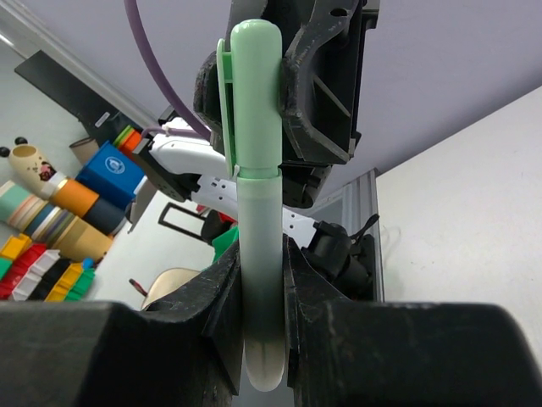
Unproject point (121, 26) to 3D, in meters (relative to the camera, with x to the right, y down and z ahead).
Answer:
(-0.299, -0.335, 0.631)

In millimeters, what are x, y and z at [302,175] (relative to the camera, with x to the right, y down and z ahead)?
(22, -23, 293)

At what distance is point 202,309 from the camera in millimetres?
70

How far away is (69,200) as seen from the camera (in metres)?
2.34

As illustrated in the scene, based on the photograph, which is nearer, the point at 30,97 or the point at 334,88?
the point at 334,88

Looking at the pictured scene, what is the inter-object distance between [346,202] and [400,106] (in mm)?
239

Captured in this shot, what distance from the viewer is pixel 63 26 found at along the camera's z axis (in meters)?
0.65

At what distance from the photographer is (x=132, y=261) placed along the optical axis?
6.912 feet

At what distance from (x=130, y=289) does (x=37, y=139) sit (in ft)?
4.79

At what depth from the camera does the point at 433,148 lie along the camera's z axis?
674 millimetres

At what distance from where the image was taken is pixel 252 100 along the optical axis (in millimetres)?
92

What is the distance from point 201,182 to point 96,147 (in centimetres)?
252.1

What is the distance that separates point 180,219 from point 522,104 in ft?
6.13

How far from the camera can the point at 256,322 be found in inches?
4.38

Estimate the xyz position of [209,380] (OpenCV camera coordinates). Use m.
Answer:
(-0.014, 0.036, 0.066)

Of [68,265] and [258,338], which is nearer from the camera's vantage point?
[258,338]

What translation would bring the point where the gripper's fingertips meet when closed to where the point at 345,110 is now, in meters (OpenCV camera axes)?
(0.038, -0.062, 0.010)

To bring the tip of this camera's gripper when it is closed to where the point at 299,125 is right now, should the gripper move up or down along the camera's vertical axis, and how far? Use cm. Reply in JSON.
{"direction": "up", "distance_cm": 4.3}

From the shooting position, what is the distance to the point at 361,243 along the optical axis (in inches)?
25.18

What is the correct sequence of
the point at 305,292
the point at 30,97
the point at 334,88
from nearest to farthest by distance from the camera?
the point at 305,292, the point at 334,88, the point at 30,97

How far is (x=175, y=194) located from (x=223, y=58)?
0.42m

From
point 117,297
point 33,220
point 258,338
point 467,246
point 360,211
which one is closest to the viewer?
point 258,338

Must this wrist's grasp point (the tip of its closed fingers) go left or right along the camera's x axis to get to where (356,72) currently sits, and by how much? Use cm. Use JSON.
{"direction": "right", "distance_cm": 4.5}

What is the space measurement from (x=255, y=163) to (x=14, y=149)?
8.991ft

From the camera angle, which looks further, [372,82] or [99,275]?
[99,275]

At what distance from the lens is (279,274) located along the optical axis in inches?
4.38

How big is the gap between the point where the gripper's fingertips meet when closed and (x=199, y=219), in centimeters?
207.4
